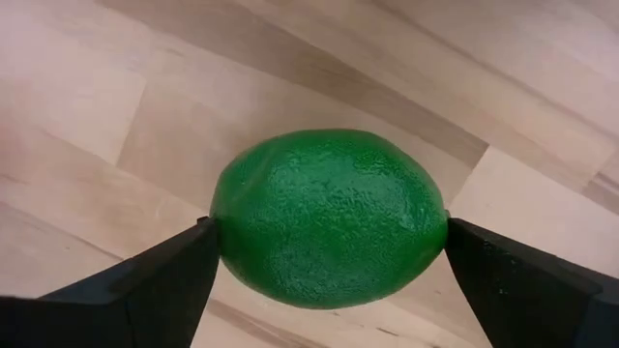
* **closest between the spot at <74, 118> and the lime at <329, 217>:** the lime at <329, 217>
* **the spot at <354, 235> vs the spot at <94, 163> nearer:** the spot at <354, 235>
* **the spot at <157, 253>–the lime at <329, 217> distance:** 46mm
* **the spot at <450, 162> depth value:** 146mm
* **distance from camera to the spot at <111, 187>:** 156mm
